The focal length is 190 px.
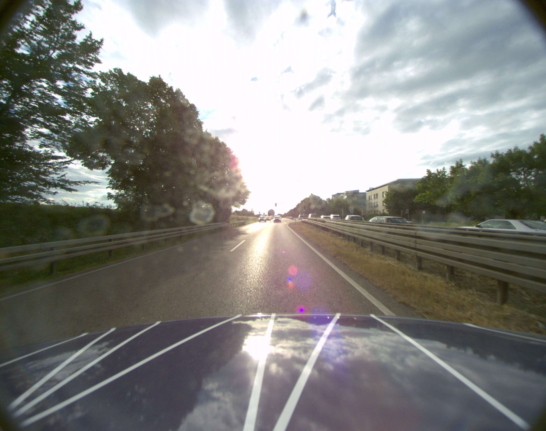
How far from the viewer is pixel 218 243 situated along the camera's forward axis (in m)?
12.3

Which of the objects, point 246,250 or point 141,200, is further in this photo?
point 141,200

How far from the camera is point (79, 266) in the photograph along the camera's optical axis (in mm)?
8258

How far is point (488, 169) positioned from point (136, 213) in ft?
118

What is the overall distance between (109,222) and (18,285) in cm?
818

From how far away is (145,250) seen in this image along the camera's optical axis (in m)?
10.5

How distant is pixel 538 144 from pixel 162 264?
34885 mm

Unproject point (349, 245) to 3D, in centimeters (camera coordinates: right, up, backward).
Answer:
(388, -144, -987)

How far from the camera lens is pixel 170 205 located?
62.4 ft

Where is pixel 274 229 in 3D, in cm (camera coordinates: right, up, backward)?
(1, -138, -2302)

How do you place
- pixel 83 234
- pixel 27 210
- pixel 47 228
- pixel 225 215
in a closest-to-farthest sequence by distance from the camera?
pixel 27 210 → pixel 47 228 → pixel 83 234 → pixel 225 215

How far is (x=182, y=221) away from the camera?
20033 mm

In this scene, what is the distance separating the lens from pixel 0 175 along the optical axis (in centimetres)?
761

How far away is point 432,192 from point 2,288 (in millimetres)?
44704

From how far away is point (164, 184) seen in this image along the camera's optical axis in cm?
1763

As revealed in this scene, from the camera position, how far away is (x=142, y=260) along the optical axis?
7931 millimetres

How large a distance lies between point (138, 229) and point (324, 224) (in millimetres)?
16248

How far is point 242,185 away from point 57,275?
2615 centimetres

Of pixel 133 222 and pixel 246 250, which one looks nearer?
pixel 246 250

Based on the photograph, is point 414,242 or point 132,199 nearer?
point 414,242

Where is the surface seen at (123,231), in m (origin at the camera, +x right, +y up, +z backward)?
(-10.09, -0.93, -12.83)

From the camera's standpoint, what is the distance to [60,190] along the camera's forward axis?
33.7ft

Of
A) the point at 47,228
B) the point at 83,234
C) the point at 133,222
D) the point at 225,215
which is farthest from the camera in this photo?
the point at 225,215
